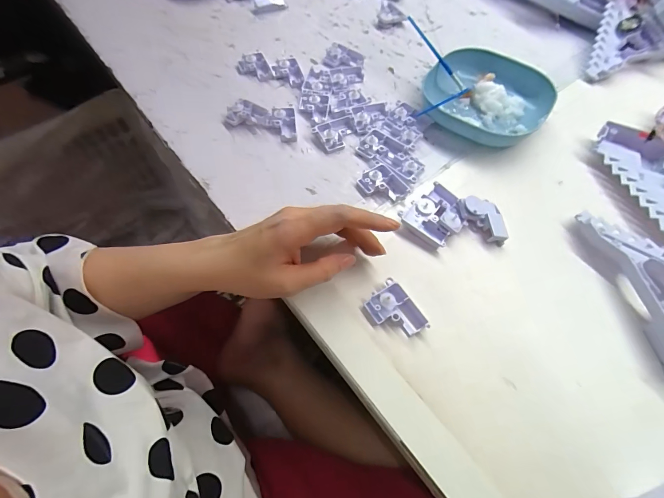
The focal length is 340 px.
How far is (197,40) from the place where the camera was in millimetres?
468

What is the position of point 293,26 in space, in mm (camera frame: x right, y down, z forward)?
(-56, -327, 503)

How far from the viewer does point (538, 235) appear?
34.4 cm

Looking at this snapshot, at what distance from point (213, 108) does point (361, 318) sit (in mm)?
301

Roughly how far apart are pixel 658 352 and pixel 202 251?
39.2cm

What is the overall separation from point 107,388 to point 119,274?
3.71 inches

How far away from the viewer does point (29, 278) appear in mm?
299

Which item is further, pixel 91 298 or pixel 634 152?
pixel 634 152

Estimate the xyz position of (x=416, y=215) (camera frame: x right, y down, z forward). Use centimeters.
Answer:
(8.3, -3.3, 33.7)

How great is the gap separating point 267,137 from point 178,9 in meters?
0.30

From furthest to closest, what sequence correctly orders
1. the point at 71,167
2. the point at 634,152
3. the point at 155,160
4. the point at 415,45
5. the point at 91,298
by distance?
the point at 155,160, the point at 71,167, the point at 415,45, the point at 634,152, the point at 91,298

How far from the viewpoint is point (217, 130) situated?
0.39 metres

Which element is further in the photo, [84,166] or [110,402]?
[84,166]

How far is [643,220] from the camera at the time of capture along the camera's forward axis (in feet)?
1.12

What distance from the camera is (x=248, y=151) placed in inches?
14.90

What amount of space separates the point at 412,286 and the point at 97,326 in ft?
0.99

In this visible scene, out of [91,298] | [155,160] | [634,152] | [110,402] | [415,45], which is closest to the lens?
[110,402]

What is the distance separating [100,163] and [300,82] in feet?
2.70

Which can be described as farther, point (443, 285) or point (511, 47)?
point (511, 47)

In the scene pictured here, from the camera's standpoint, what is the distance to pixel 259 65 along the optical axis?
44.1 centimetres

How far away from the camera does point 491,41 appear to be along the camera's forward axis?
1.656 ft

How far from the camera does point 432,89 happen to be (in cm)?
43.7

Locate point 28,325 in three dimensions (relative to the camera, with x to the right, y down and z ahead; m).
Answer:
(-0.225, 0.057, 0.254)
